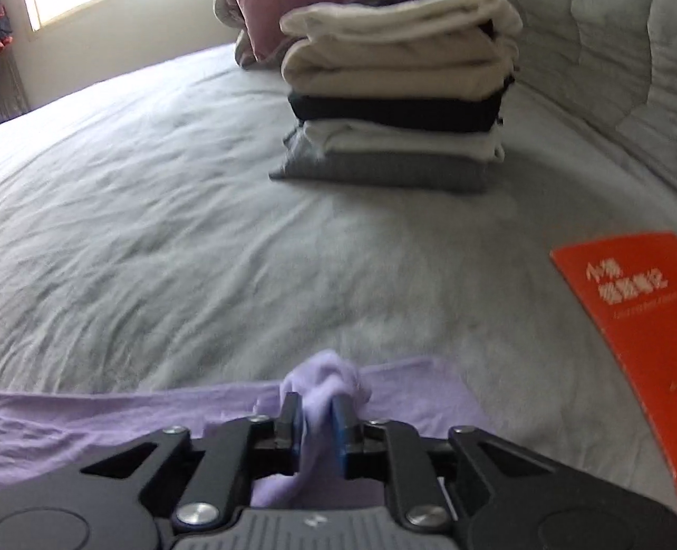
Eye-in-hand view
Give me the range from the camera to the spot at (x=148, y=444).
0.074 meters
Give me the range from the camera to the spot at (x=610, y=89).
0.391 meters
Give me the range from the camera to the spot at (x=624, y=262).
0.243 meters
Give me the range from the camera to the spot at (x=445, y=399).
0.189 meters
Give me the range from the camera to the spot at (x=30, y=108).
1.990 meters
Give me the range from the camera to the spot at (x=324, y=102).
0.334 meters
